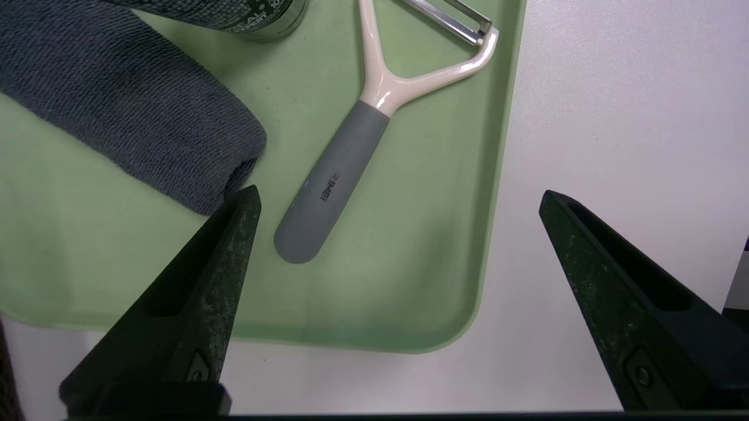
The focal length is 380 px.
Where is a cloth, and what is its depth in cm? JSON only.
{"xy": [129, 110], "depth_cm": 14.5}
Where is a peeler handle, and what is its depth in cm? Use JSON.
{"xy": [340, 180], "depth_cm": 17.3}
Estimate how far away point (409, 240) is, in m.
0.200
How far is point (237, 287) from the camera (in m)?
0.100
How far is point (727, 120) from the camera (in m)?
0.181
